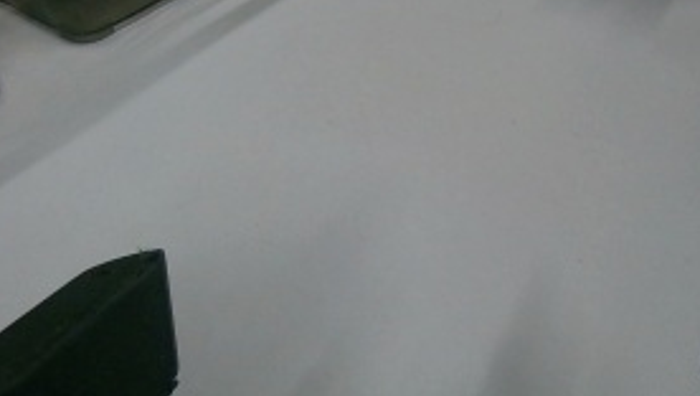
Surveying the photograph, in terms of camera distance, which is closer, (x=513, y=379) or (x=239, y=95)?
(x=513, y=379)

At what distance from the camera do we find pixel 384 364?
0.141m

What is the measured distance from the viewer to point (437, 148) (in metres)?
0.198

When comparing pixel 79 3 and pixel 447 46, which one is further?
pixel 447 46

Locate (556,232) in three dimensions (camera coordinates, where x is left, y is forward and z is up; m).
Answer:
(-0.069, 0.178, -0.011)

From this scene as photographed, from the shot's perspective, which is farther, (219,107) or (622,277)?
(219,107)

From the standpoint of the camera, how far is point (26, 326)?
68mm

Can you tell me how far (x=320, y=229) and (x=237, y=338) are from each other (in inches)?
1.67

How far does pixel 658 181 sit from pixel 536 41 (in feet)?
0.292

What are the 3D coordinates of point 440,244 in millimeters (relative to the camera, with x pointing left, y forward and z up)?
(-28, 169, -15)

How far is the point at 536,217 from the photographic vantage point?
0.595 feet

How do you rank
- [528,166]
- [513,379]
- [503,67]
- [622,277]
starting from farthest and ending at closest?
[503,67]
[528,166]
[622,277]
[513,379]

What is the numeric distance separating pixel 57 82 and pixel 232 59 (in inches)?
2.35

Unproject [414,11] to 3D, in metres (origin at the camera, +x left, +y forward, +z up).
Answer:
(-0.030, 0.256, 0.085)

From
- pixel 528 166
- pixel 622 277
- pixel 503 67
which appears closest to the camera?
pixel 622 277

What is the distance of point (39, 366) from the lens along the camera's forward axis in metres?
0.062

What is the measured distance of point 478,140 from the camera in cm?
20.3

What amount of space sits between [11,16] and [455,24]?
0.177 m

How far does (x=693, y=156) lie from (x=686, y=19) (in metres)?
0.117

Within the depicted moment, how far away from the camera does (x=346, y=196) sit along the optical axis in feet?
0.584

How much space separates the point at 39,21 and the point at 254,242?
127 mm

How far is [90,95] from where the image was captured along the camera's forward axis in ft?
0.641

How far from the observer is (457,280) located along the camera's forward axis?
0.528 feet
